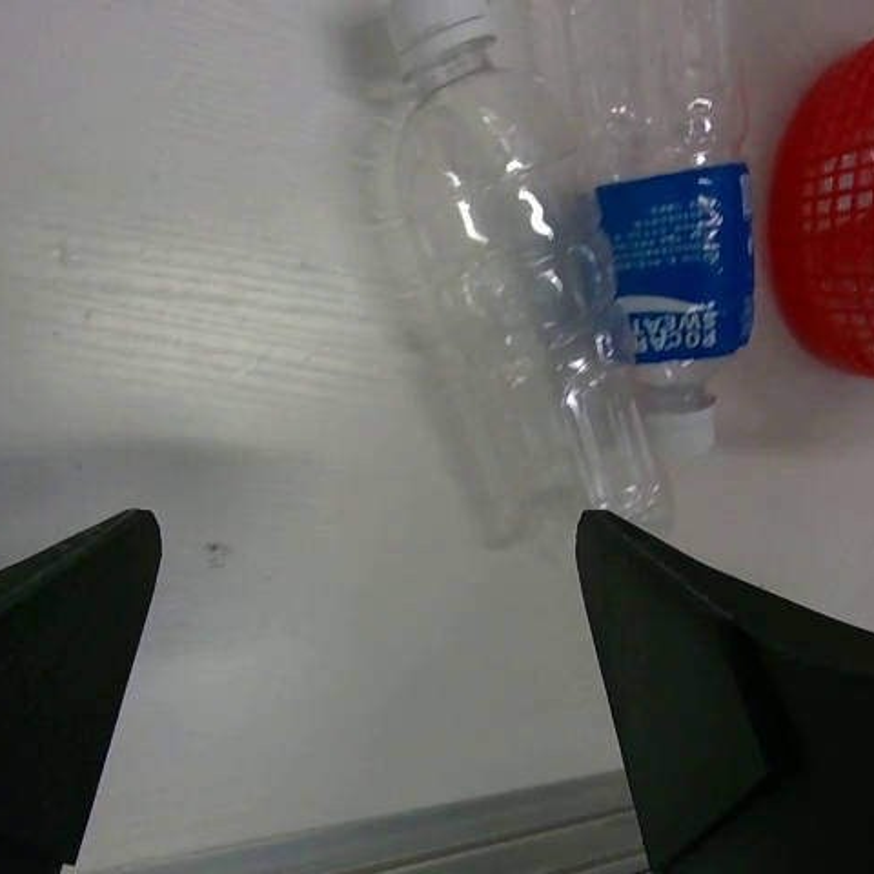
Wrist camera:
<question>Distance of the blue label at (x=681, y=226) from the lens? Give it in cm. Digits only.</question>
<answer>25.3</answer>
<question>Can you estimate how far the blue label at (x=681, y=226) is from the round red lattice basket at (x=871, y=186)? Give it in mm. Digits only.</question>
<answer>120</answer>
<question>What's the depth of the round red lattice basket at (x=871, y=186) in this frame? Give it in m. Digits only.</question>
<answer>0.304</answer>
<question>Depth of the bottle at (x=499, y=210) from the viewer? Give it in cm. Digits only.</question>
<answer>27.8</answer>
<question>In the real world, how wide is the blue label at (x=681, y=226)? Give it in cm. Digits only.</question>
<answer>5.0</answer>
